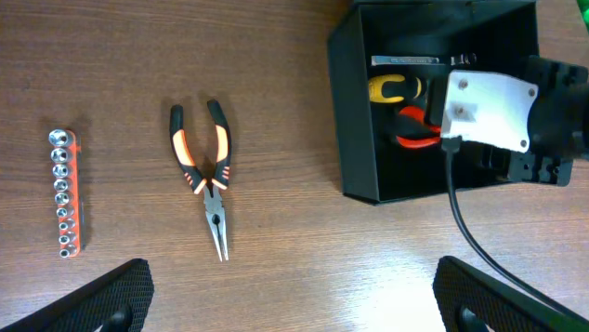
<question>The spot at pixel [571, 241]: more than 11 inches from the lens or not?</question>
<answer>yes</answer>
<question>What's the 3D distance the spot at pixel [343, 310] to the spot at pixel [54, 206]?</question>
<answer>12.7 inches</answer>
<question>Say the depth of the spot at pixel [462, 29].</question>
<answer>13.6 inches</answer>
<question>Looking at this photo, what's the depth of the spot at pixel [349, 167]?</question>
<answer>12.5 inches</answer>
